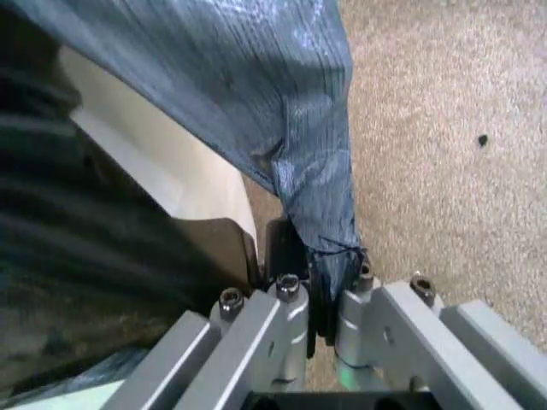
1. What depth would a depth sensor at the camera report for the point at x=384, y=265 in cm? Roughly is fine. Tell me briefly.
Somewhere near 26 cm.
2. At what distance from the camera does the point at x=461, y=82 appear in cm? Roughly is fine. Tell me briefly.
Roughly 31 cm from the viewpoint.
3. Quick check: how far is the point at x=484, y=144 from the point at x=384, y=265 in cm? Roughly is fine. Tell me briefly.
Just about 14 cm.
4. How far is the point at x=378, y=161 to the point at x=491, y=300 in cm? Roughly is fine. Tell me briefly.
I'd say 14 cm.
